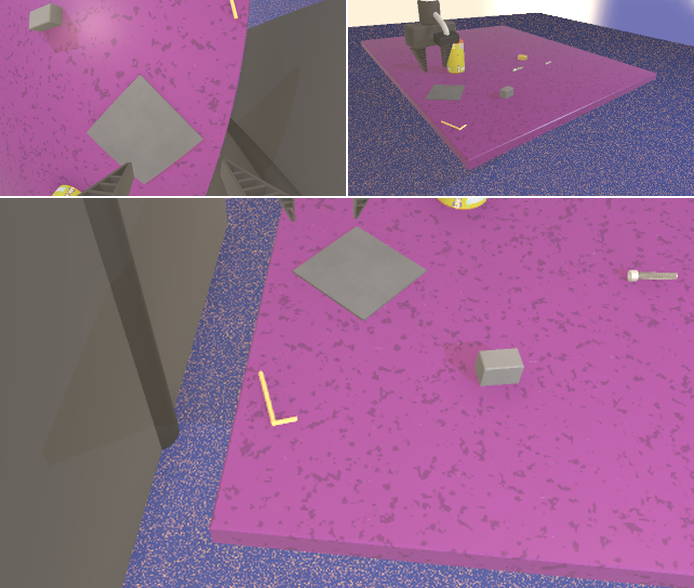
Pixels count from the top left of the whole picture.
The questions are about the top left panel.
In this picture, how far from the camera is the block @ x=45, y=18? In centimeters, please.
14
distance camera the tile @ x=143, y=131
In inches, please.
8
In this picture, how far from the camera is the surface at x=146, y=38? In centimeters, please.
18
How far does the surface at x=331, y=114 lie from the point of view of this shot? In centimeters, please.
24
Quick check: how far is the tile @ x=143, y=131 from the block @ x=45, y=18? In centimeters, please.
18
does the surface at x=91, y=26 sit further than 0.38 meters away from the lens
no
